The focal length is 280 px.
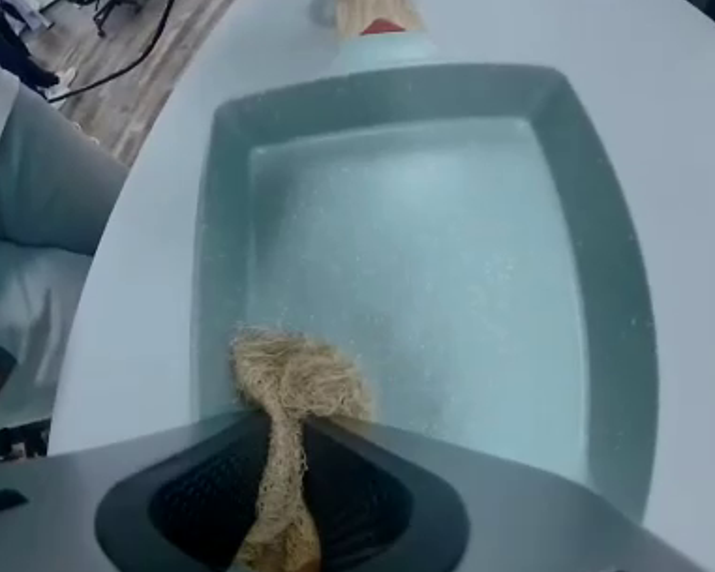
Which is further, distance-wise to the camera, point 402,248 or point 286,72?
point 286,72

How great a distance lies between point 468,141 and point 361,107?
51mm

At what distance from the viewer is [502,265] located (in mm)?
113

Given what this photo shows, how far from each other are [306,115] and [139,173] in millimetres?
113

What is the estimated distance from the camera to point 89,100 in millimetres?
1032

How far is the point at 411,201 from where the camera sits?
0.119 meters

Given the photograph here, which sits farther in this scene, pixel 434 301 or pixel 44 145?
pixel 44 145

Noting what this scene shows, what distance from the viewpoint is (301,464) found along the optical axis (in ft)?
0.318

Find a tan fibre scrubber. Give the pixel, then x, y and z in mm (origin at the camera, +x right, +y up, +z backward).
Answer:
[293,383], at (-25, -41, -112)

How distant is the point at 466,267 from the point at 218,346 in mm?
104

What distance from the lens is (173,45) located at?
1.033 m

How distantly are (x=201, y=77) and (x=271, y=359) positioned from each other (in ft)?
0.603

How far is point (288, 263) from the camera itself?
11.7cm

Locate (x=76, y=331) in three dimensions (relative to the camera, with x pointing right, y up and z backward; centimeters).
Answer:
(-16.5, -2.9, -11.6)

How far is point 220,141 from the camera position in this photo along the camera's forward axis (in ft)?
0.330

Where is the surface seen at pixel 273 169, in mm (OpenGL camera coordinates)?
(-38, 56, -124)

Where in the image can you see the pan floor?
[441,255]

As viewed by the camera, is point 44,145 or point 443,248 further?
point 44,145

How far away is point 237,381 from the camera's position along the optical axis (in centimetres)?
11.1
